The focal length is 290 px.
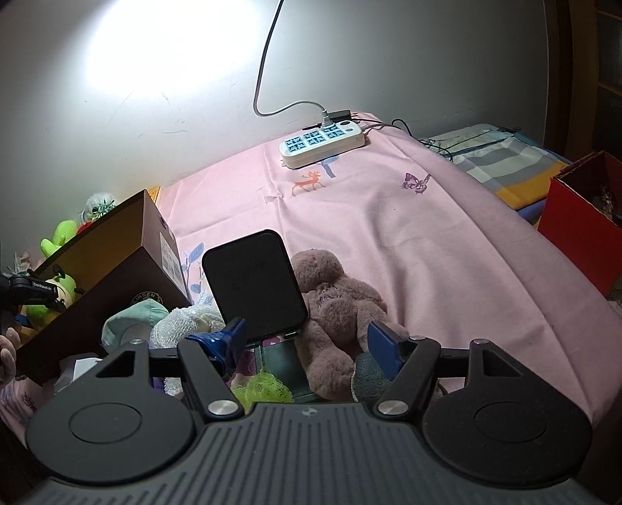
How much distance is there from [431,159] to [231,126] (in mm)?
480

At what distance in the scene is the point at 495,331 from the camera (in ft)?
0.762

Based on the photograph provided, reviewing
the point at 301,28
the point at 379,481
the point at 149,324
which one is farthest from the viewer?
the point at 301,28

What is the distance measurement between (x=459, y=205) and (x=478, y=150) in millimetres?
418

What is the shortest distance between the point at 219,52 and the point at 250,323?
0.626 meters

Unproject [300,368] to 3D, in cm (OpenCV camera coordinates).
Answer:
(-1.0, 11.0, 26.2)

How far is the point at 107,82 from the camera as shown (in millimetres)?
473

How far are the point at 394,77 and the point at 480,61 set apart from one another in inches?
14.84

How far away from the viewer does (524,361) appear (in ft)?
0.654

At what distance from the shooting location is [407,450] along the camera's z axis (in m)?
0.042

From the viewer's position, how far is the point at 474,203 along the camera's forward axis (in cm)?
36.2

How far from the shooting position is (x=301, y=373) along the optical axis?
0.845 ft

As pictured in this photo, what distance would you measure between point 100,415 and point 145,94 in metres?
0.729

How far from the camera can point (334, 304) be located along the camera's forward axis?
0.845 feet

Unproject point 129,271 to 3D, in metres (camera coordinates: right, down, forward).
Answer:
(-0.207, 0.022, 0.284)

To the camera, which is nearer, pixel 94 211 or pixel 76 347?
pixel 76 347

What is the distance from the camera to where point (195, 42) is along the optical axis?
1.640ft

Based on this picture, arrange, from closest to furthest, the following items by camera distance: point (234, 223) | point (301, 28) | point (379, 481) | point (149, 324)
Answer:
1. point (379, 481)
2. point (149, 324)
3. point (234, 223)
4. point (301, 28)

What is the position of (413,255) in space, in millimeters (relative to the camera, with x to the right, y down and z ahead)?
(121, 3, 329)

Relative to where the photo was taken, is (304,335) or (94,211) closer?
(304,335)

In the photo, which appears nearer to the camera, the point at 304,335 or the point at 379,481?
the point at 379,481

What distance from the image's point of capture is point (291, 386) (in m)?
0.251

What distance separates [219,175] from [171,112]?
0.210 m
